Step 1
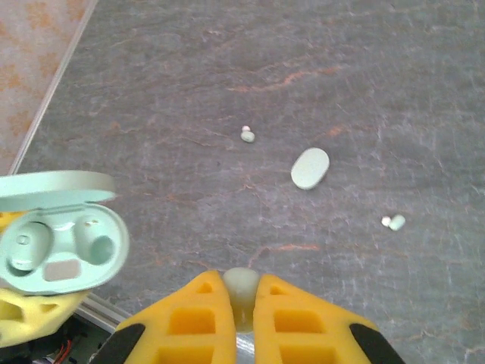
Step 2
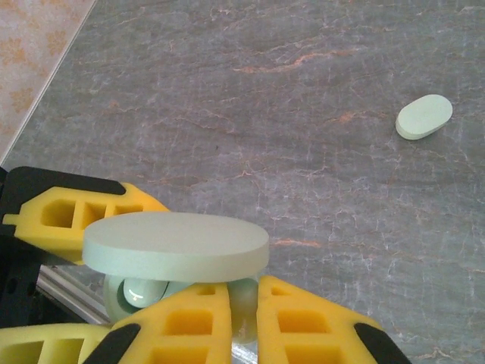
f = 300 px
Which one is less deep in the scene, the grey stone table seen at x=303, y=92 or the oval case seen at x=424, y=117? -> oval case
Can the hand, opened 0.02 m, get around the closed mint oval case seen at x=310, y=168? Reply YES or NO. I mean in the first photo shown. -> NO
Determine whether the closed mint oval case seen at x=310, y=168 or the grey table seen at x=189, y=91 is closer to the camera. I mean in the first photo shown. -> closed mint oval case
